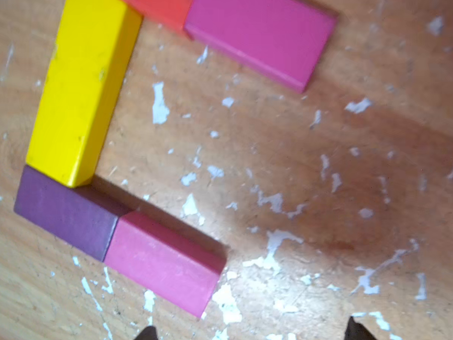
In reality, the purple block at [78, 214] is 1 in wide.
